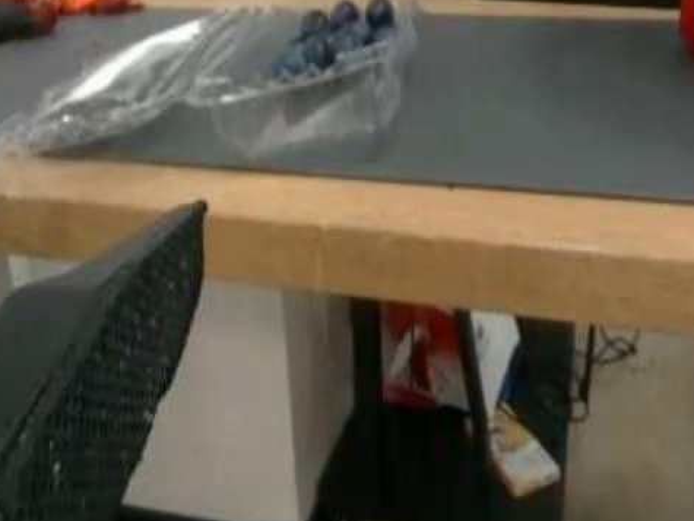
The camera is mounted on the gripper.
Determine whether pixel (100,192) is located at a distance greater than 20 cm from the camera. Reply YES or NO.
YES.

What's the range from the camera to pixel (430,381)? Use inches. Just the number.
54.5

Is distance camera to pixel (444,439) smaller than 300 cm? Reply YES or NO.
YES.

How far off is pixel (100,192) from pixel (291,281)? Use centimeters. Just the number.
9.2

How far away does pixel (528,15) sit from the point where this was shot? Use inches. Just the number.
25.9

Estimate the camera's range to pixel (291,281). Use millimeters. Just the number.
286

